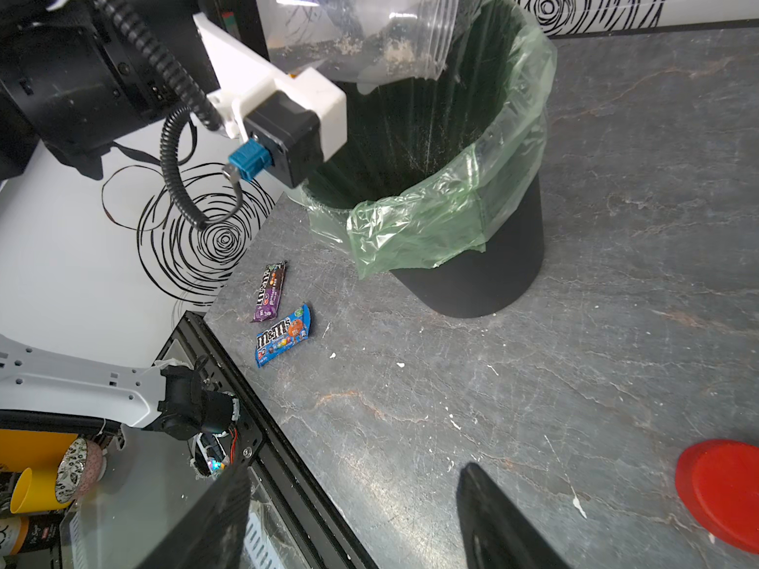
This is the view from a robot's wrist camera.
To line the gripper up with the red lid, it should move 27.6 centimeters right and 14.5 centimeters down.
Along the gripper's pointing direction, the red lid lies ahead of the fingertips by 8.4 centimeters.
